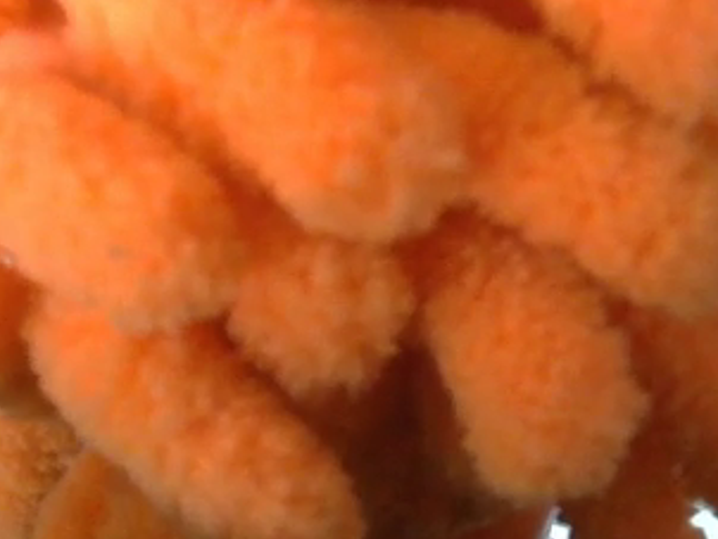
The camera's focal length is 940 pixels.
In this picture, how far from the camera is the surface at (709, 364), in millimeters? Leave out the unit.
61

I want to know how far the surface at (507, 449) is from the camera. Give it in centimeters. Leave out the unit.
5.6

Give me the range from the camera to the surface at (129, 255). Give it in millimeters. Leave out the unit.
53

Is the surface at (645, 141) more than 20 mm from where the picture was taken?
yes

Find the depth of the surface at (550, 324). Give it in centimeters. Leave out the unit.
5.6

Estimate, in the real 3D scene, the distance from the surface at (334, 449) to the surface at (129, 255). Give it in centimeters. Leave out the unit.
1.8

